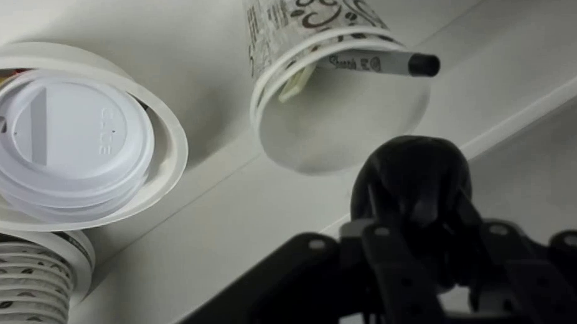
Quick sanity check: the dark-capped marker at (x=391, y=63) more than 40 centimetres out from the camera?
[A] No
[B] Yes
A
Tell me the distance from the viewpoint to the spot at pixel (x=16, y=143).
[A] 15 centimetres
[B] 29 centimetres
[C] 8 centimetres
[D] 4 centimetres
B
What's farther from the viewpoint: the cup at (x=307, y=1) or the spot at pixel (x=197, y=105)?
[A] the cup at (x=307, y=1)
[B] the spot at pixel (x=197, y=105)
B
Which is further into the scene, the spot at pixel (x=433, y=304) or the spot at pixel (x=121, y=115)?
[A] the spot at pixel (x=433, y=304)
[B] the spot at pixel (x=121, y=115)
B
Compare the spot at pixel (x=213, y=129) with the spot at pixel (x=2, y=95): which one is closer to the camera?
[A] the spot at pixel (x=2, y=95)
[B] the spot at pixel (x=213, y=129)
A
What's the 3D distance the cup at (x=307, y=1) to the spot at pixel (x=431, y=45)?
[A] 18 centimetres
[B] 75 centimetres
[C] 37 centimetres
A
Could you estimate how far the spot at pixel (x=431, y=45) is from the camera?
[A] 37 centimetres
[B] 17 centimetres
A
